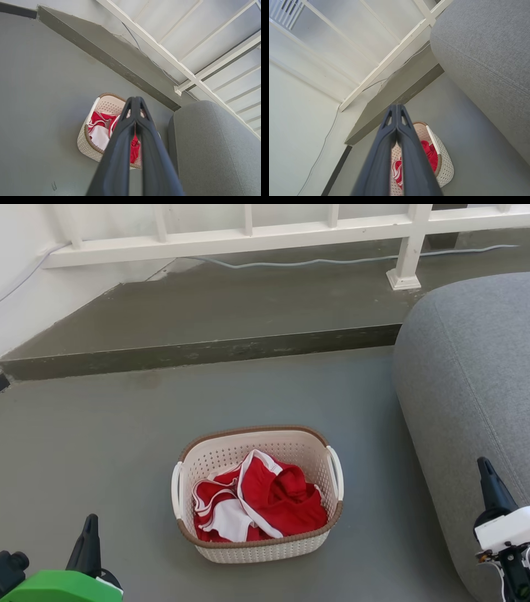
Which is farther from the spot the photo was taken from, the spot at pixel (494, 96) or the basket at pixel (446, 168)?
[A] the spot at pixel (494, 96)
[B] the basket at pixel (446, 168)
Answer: [B] the basket at pixel (446, 168)
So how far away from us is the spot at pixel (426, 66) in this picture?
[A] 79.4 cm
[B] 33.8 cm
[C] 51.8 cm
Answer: [A] 79.4 cm
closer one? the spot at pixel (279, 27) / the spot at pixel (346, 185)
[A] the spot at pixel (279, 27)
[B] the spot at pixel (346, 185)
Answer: [A] the spot at pixel (279, 27)
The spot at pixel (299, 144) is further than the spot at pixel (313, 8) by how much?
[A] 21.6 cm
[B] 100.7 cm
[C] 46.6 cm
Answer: [A] 21.6 cm
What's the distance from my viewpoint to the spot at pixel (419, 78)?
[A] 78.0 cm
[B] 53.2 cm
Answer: [A] 78.0 cm
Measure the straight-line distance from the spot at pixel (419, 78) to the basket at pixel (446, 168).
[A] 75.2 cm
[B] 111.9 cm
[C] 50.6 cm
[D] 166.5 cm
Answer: [C] 50.6 cm
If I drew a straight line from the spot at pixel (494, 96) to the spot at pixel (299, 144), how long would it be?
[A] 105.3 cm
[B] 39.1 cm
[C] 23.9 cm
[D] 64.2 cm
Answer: [A] 105.3 cm
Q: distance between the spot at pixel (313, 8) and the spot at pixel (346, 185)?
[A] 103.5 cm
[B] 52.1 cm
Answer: [A] 103.5 cm
